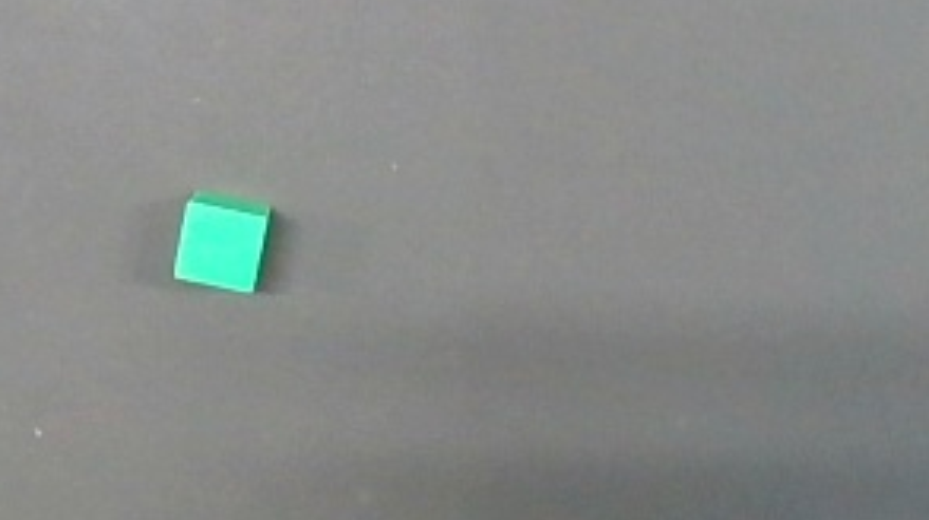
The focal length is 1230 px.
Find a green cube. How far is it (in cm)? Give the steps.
Pixel: (223, 229)
Edges: (213, 287), (231, 197)
Span in the image = sqrt((231 - 213)^2 + (287 - 197)^2) = 92 px
Physical span: about 4.2 cm
Distance = focal length * physical span / span in the image = 1230 * 4.2 / 92 = 56.2 cm
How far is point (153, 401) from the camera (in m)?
0.59
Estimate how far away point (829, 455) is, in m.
0.60
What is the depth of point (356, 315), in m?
0.58
